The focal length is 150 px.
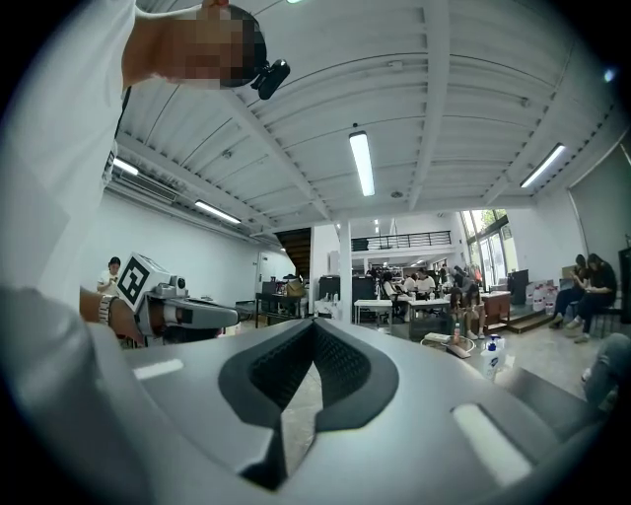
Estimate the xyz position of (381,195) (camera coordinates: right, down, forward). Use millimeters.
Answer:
(1338, -1078, 2834)

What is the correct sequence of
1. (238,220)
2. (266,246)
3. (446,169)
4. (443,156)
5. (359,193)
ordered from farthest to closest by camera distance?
(266,246), (238,220), (359,193), (446,169), (443,156)

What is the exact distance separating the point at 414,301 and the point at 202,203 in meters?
4.51

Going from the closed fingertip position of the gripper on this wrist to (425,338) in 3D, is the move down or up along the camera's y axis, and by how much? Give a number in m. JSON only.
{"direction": "down", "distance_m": 1.047}

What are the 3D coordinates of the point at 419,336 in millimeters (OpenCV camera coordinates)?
(1969, 1697, 2248)

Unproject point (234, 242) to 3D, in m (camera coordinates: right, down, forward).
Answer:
(-2.808, -0.199, 4.708)

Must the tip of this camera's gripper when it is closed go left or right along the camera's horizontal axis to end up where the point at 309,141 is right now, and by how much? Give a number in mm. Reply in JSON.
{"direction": "left", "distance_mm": 85}

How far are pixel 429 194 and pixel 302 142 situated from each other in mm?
2716

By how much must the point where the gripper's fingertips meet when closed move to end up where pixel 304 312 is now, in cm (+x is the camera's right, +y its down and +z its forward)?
(-30.4, 160.5, 353.8)

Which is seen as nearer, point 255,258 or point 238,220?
point 238,220

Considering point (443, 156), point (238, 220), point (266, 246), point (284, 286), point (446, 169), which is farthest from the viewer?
point (266, 246)

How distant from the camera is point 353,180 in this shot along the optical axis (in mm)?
2448

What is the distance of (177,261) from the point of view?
3065 millimetres

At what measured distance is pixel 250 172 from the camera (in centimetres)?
222.6

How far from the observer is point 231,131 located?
4.686 feet

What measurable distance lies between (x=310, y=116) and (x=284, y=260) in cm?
487.6

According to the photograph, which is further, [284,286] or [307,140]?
[284,286]

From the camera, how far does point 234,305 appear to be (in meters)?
4.50

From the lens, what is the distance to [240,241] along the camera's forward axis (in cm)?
493.1

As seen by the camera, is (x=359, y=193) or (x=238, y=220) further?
(x=238, y=220)

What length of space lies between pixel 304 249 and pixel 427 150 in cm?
416.5

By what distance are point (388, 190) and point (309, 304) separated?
10.437 feet

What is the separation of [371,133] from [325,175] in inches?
39.49

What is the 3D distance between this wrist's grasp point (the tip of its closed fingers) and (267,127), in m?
2.10

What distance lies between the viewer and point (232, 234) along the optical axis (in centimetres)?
429.0

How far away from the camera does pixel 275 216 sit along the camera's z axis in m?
4.00

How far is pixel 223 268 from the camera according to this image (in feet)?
14.13
